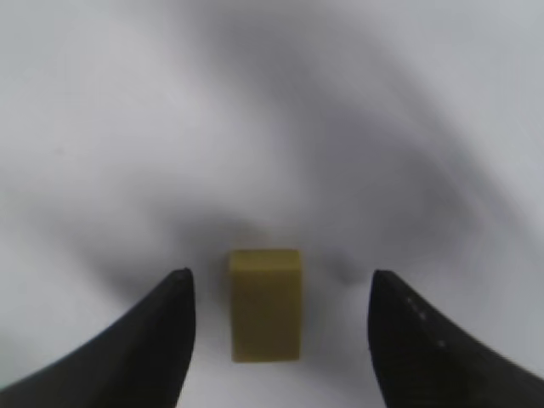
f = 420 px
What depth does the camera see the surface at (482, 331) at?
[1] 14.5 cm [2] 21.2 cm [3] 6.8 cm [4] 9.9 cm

1

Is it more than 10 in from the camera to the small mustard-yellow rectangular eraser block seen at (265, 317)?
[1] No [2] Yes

1

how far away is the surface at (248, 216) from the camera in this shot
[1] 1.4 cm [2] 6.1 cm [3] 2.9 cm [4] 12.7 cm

4

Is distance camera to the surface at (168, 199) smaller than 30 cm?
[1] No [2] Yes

2

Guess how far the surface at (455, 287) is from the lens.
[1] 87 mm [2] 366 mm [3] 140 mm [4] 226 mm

3

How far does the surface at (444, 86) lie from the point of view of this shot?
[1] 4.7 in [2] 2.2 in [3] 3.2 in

1

